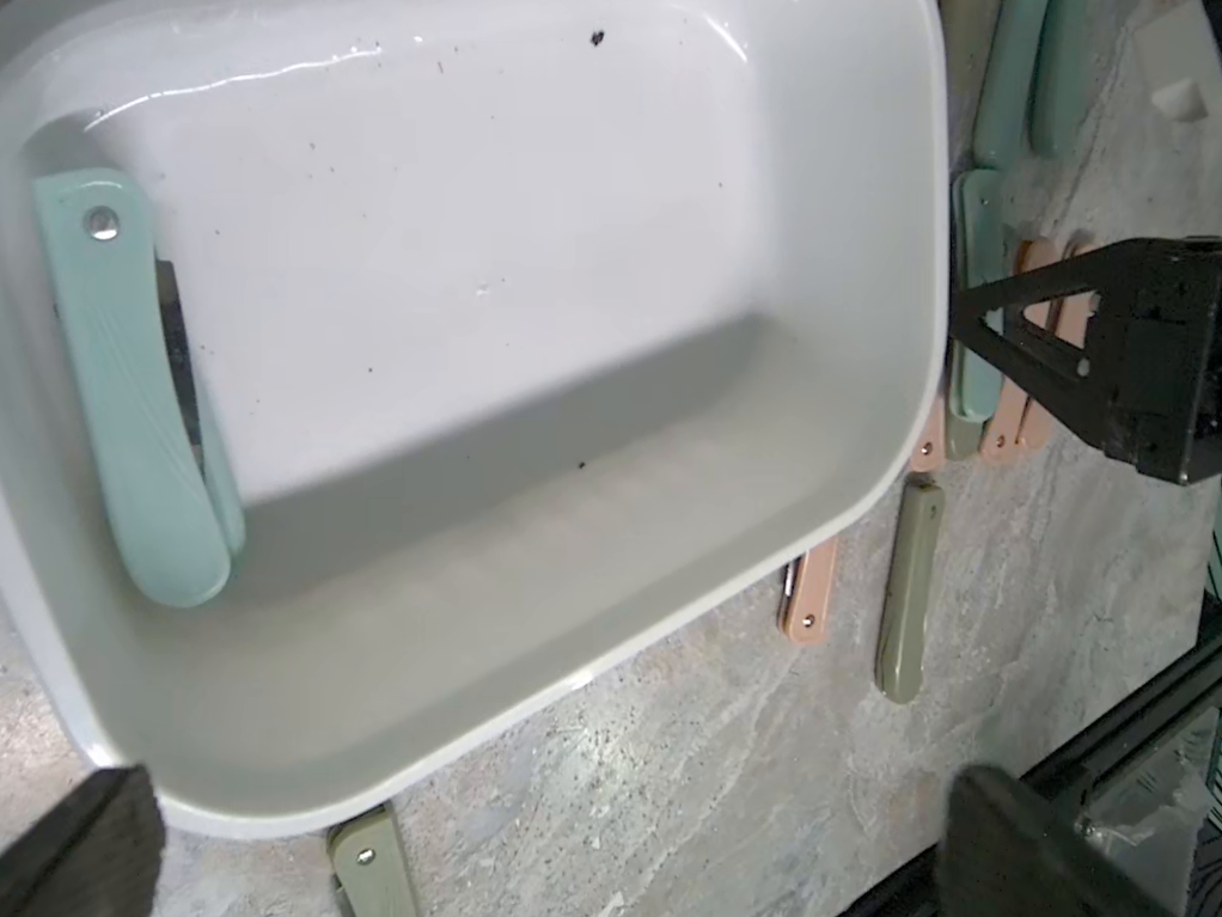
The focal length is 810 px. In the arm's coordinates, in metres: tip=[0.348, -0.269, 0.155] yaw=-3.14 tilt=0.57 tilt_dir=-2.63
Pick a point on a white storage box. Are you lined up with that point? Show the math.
White storage box: pixel (837, 312)
Going straight down, the gripper lands at: (282, 455)
Error right in the picture ≈ 0.172 m
Error up in the picture ≈ 0.027 m
Picture right, in the arm's axes = (cos(yaw), sin(yaw)) = (cos(-3.14), sin(-3.14)) = (-1.000, -0.002)
Picture up, in the arm's axes = (-sin(yaw), cos(yaw)) = (0.002, -1.000)
Move = error right × picture right + error up × picture up = 0.172 × (-1.000, -0.002) + 0.027 × (0.002, -1.000) = (-0.172, -0.027) m
Goal = tip + move = (0.348, -0.269) + (-0.172, -0.027) = (0.176, -0.296) m
Distance to move = √((-0.172)² + (-0.027)²) = 0.174 m
Lined up (within 0.02 m)? 0.174 ≥ 0.02, so no
